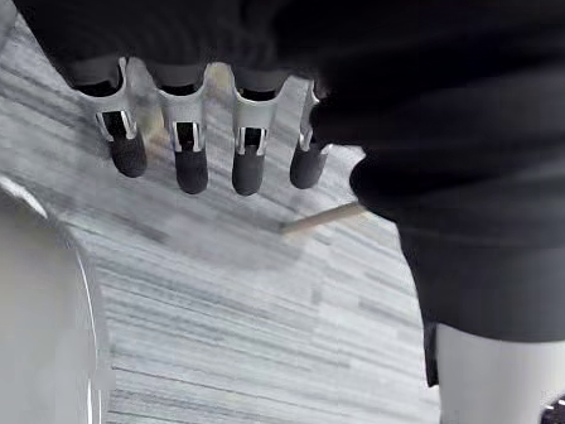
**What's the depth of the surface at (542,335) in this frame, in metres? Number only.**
0.070

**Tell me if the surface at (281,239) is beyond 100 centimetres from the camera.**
No.

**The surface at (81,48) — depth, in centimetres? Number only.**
10.2

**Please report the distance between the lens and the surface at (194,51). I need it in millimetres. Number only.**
97

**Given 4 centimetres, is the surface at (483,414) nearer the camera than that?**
No.

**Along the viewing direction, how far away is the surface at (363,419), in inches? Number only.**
30.4

